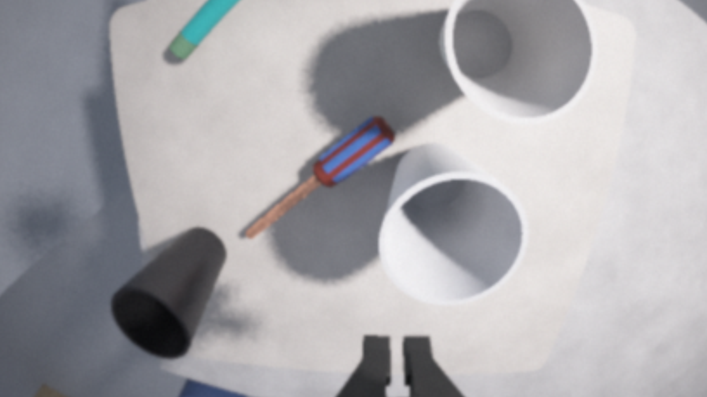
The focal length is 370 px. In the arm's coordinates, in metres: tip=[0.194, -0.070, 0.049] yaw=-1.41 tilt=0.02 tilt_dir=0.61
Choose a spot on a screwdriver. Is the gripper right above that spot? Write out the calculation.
Screwdriver: at (337, 165)
Going straight down, the gripper lands at: (393, 257)
Gap right in the picture ≈ -0.037 m
Gap up in the picture ≈ 0.029 m
Picture right, in the arm's axes = (cos(yaw), sin(yaw)) = (cos(-1.41), sin(-1.41)) = (0.160, -0.987)
Picture up, in the arm's axes = (-sin(yaw), cos(yaw)) = (0.987, 0.160)
Move = gap right × picture right + gap up × picture up = -0.037 × (0.160, -0.987) + 0.029 × (0.987, 0.160) = (0.023, 0.041) m
New position = tip + move = (0.194, -0.070) + (0.023, 0.041) = (0.217, -0.029) m
Distance to move = √(0.023² + 0.041²) = 0.047 m
Lined up (within 0.02 m)? 0.047 ≥ 0.02, so no
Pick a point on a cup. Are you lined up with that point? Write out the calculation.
Cup: at (449, 227)
Going straight down, the gripper lands at: (393, 257)
Gap right in the picture ≈ 0.042 m
Gap up in the picture ≈ -0.010 m, ignoring height (the point only appears above the landing spot because of the viewpoint)
Picture right, in the arm's axes = (cos(yaw), sin(yaw)) = (cos(-1.41), sin(-1.41)) = (0.160, -0.987)
Picture up, in the arm's axes = (-sin(yaw), cos(yaw)) = (0.987, 0.160)
Move = gap right × picture right + gap up × picture up = 0.042 × (0.160, -0.987) + (-0.010) × (0.987, 0.160) = (-0.003, -0.043) m
New position = tip + move = (0.194, -0.070) + (-0.003, -0.043) = (0.191, -0.113) m
Distance to move = √((-0.003)² + (-0.043)²) = 0.043 m
Lined up (within 0.02 m)? 0.043 ≥ 0.02, so no
